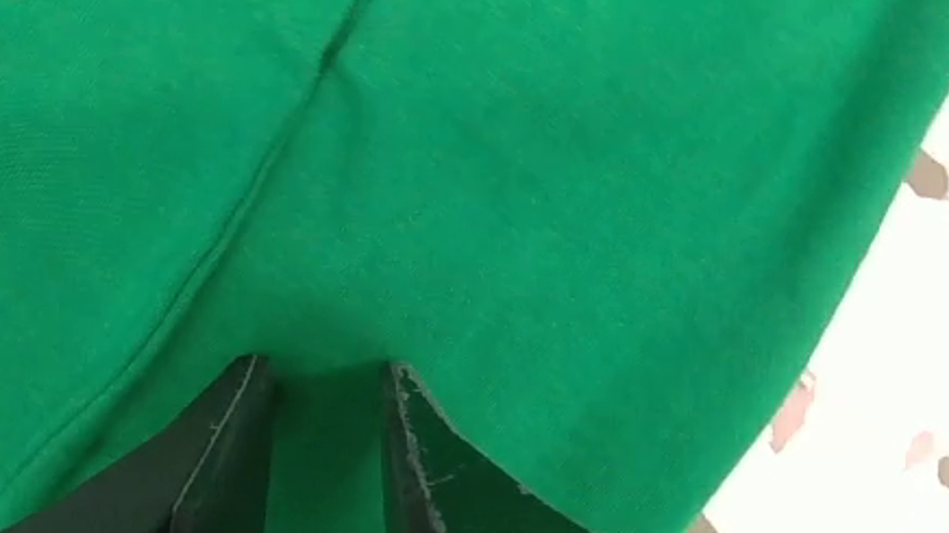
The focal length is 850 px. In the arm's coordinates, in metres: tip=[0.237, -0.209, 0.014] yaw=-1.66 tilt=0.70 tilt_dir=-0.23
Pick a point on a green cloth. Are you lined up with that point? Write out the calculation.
Green cloth: at (118, 48)
Where the gripper would land, going straight down: (322, 372)
Gap right in the picture ≈ -0.033 m
Gap up in the picture ≈ 0.056 m
Picture right, in the arm's axes = (cos(yaw), sin(yaw)) = (cos(-1.66), sin(-1.66)) = (-0.089, -0.996)
Picture up, in the arm's axes = (-sin(yaw), cos(yaw)) = (0.996, -0.089)
Move = gap right × picture right + gap up × picture up = -0.033 × (-0.089, -0.996) + 0.056 × (0.996, -0.089) = (0.059, 0.028) m
Target = tip + move = (0.237, -0.209) + (0.059, 0.028) = (0.296, -0.181) m
Length of the move = √(0.059² + 0.028²) = 0.065 m
Lined up (within 0.02 m)? 0.065 ≥ 0.02, so no
